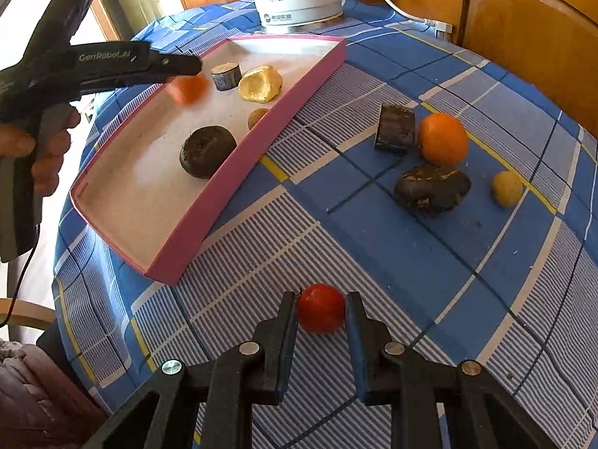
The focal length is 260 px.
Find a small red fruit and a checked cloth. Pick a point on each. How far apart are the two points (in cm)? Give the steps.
Small red fruit: pixel (321, 308), depth ≈ 12.0 cm
Checked cloth: pixel (452, 273), depth ≈ 14.5 cm
Offset across the image ≈ 8.3 cm
Depth offset = 14.5 - 12.0 = 2.5 cm
Total distance = sqrt(offset across the image^2 + depth offset^2) = sqrt(8.3^2 + 2.5^2) = 8.7 cm
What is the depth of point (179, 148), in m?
0.211
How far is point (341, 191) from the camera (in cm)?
17.7
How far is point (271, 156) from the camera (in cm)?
19.6
